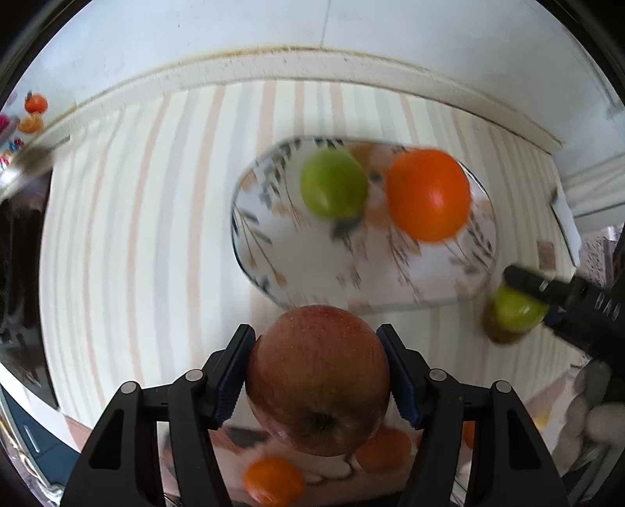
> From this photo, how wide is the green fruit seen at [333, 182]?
Roughly 2.2 inches.
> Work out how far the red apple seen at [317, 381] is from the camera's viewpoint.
Roughly 2.8 inches.
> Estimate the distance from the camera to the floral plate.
Roughly 8.6 inches.
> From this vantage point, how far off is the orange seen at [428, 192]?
Roughly 6.5 inches.
